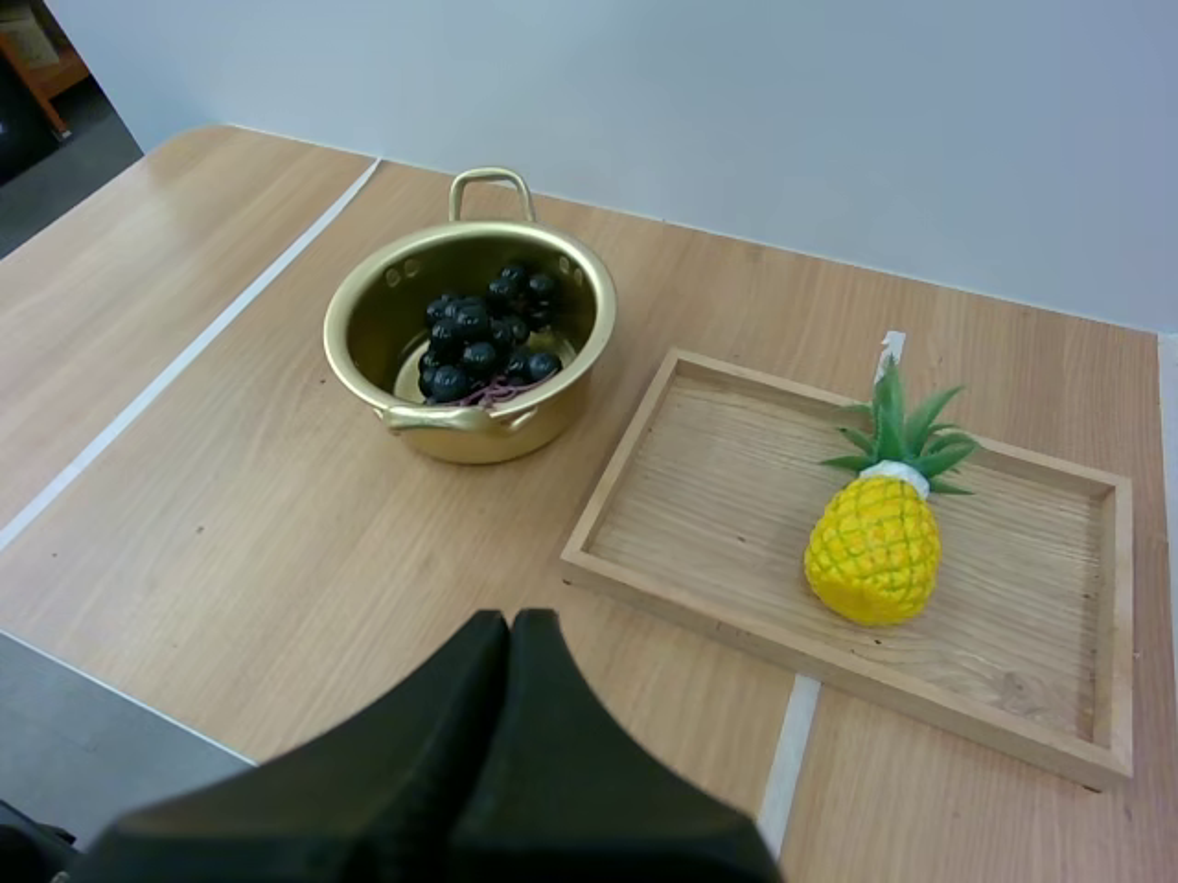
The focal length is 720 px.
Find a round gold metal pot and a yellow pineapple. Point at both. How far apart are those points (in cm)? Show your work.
Round gold metal pot: at (374, 326), depth ≈ 44.1 cm
Yellow pineapple: at (873, 552), depth ≈ 31.0 cm
Offset across the image ≈ 28.5 cm
Depth offset = 44.1 − 31.0 = 13.1 cm
Distance = √(offset across the image² + depth offset²) = √(28.5² + 13.1²) = 31.4 cm
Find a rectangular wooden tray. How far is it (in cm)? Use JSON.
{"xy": [713, 492], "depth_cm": 39.8}
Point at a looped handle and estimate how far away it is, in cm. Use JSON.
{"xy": [492, 173], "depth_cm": 45.0}
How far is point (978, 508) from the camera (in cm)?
38.4
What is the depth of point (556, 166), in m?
0.56
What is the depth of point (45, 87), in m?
2.11
